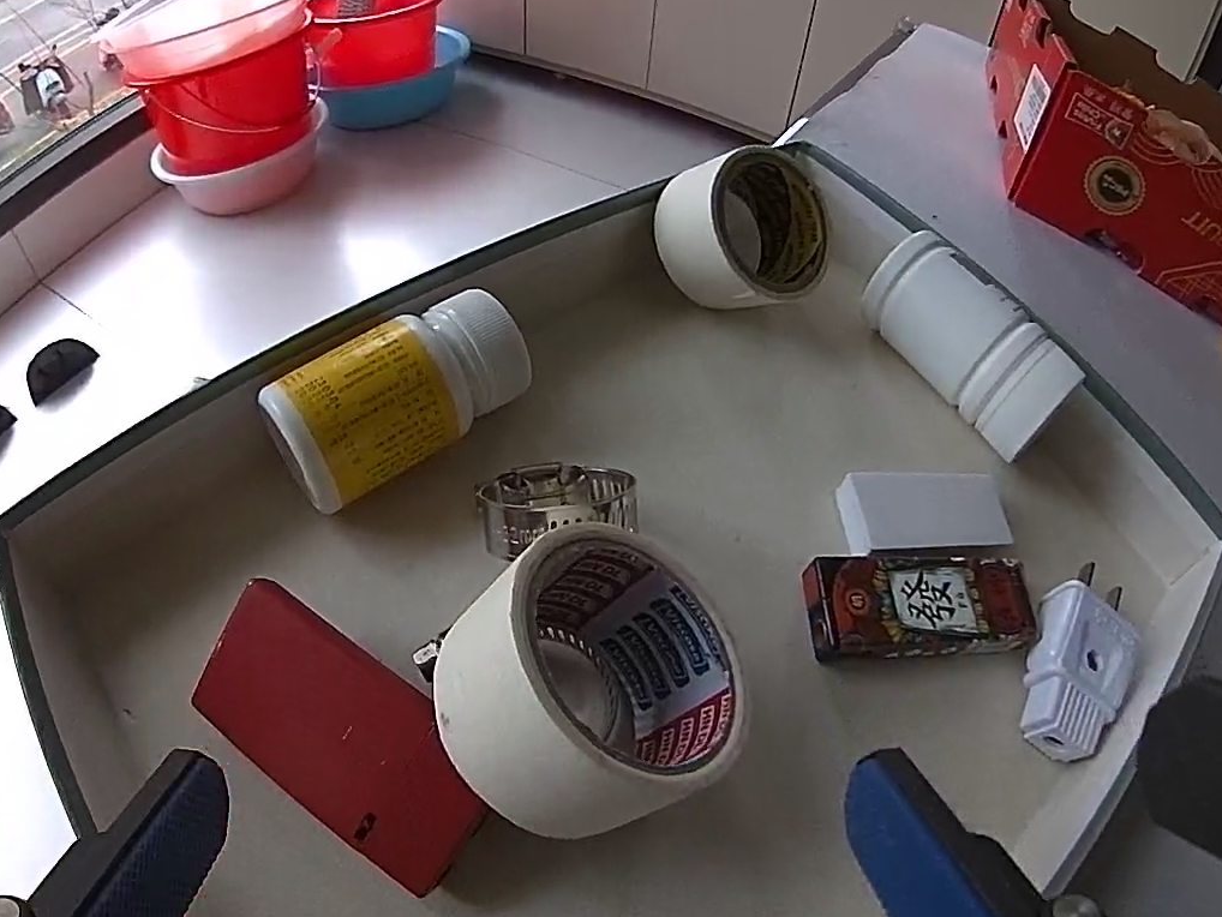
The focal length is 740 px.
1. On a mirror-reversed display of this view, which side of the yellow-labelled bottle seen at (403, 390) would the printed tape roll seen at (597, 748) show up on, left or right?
Left
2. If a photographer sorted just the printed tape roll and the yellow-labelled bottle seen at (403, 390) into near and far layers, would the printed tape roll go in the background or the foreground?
The foreground
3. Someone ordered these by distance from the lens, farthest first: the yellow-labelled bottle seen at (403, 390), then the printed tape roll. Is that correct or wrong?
Correct
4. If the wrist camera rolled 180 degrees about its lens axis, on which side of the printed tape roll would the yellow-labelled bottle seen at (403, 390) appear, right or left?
Right
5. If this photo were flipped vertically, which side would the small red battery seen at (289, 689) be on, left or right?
Left
